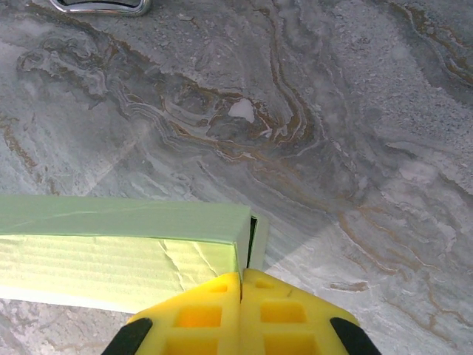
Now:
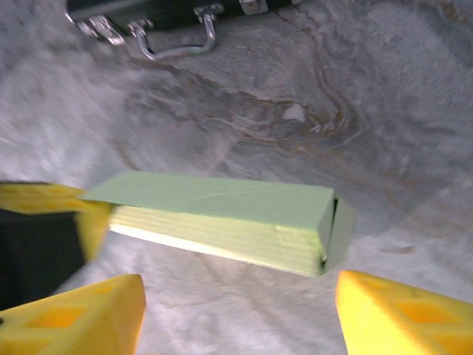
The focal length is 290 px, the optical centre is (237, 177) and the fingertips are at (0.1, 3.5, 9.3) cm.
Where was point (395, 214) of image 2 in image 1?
[347, 244]
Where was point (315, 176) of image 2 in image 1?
[261, 190]
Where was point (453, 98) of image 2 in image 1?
[417, 118]
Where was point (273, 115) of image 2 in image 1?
[215, 109]
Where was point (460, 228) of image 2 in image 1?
[414, 265]
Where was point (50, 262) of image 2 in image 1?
out of view
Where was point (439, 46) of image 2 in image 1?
[407, 57]
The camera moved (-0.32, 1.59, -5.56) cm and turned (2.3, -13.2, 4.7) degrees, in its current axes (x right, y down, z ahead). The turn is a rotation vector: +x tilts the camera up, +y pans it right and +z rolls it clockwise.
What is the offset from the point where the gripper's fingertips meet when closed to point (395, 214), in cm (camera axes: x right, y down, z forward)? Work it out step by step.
Match in image 1: (347, 244)
Lens distortion: small
With the camera's turn undone = (347, 244) rotated by (-2.3, 13.2, -4.7) degrees = (441, 252)
Shift in x = 441 - 395 = 46 px
Pixels from centre = 441 - 237 = 204 px
Depth = (focal length · move right - pixels from centre · move ahead) / shift = (290 · (-0.32) - 204 · (-5.56)) / 46 = (-92.8 - (-1134.24)) / 46 = 1041.44 / 46 = 22.6 cm
Right of the camera = (x - centre x) · depth / focal length = (395 - 237) · 22.6 / 290 = 12.3 cm
Down from the camera = (y - centre y) · depth / focal length = (214 - 177) · 22.6 / 290 = 2.9 cm
Offset = (right, down, depth) - fingertips = (12.3, 2.9, 22.6) - (0.1, 3.5, 9.3) = (12.2, -0.6, 13.3) cm
Between the fingers? no
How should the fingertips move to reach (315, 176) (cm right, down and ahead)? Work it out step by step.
Match in image 1: (261, 190)
Lens distortion: small
With the camera's turn undone = (261, 190) rotated by (-2.3, 13.2, -4.7) degrees = (332, 198)
Shift in y = 198 - 176 = 22 px
Pixels from centre = 198 - 177 = 21 px
Depth = (focal length · move down - pixels from centre · move ahead) / shift = (290 · 1.59 - 21 · (-5.56)) / 22 = (461.1 - (-116.76)) / 22 = 577.86 / 22 = 26.3 cm
Right of the camera = (x - centre x) · depth / focal length = (315 - 237) · 26.3 / 290 = 7.1 cm
Down from the camera = (y - centre y) · depth / focal length = (176 - 177) · 26.3 / 290 = -0.1 cm
Offset = (right, down, depth) - fingertips = (7.1, -0.1, 26.3) - (0.1, 3.5, 9.3) = (7.0, -3.6, 17.0) cm
Between the fingers? no
